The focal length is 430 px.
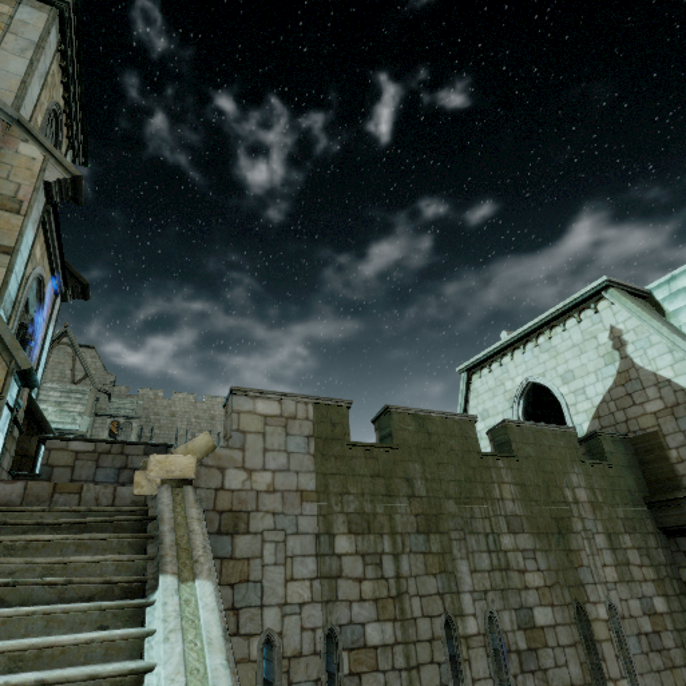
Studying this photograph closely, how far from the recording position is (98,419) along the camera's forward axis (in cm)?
3565

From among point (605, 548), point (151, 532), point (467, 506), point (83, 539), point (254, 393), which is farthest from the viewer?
point (605, 548)

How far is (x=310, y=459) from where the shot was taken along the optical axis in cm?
742

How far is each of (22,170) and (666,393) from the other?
16.0 meters

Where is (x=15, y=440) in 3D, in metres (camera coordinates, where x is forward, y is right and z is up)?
(7.88, -6.43, -1.93)

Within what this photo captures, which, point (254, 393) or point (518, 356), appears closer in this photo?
point (254, 393)

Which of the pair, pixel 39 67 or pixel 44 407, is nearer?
pixel 39 67

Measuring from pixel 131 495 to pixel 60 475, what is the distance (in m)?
3.88

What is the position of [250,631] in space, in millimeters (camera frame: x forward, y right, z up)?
(5751, -1322, -4115)

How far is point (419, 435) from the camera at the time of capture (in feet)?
28.7

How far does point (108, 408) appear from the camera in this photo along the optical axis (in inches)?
1467

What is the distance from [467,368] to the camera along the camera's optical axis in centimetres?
1760

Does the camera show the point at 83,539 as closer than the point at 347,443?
Yes

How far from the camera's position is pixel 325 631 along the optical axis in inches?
243

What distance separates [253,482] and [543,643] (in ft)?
20.3

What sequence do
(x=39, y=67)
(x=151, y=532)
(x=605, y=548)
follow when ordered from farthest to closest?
(x=39, y=67) → (x=605, y=548) → (x=151, y=532)

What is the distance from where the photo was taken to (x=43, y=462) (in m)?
8.41

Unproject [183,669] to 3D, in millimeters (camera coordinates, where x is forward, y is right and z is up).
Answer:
(3199, -1283, -2626)

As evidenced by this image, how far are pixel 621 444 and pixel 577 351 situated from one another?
3.24 meters

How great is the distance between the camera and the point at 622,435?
11874mm

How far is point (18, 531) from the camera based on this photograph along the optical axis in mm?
4718

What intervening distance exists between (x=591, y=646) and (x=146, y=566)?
8652mm

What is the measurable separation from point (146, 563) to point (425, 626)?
15.9 feet
